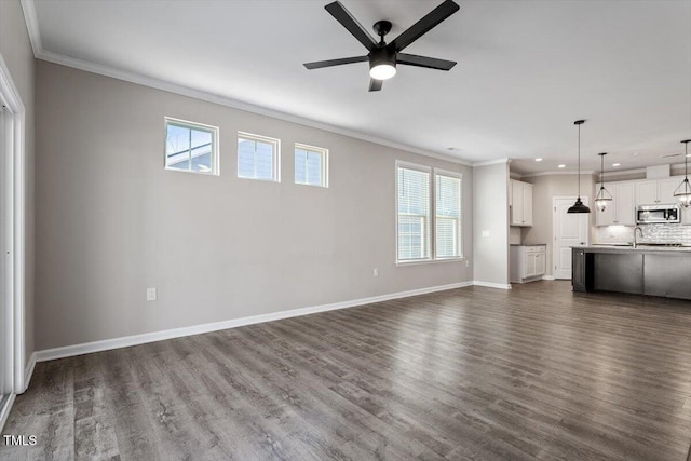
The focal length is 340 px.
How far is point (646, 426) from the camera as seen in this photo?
79.8 inches

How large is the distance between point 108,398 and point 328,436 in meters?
1.61

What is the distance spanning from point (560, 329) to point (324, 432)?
3.42 metres

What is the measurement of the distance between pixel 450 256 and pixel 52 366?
649 cm

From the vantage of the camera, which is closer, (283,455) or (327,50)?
(283,455)

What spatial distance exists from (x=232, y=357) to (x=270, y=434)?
4.36 ft

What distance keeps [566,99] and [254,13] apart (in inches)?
145

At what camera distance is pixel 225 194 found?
13.6ft

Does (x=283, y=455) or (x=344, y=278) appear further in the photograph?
(x=344, y=278)

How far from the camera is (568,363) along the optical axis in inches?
119

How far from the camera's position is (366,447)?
6.01 feet

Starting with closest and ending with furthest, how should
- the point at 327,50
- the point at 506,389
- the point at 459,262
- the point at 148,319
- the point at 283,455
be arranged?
1. the point at 283,455
2. the point at 506,389
3. the point at 327,50
4. the point at 148,319
5. the point at 459,262

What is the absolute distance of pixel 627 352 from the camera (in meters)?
3.30

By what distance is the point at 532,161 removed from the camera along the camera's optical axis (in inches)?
298

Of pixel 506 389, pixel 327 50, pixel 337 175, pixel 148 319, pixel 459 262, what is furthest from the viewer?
pixel 459 262

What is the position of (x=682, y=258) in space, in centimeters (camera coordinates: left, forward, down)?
(-581, 589, 48)

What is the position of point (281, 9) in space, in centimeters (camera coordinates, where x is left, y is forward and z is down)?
(47, 248, -160)

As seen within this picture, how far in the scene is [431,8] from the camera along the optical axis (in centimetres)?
244

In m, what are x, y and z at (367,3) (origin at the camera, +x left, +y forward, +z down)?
(-0.16, 2.41, -1.60)

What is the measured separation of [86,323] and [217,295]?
1242 millimetres

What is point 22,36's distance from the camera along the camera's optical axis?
247 cm

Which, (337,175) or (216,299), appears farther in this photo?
(337,175)

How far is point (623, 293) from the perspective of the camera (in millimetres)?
6711
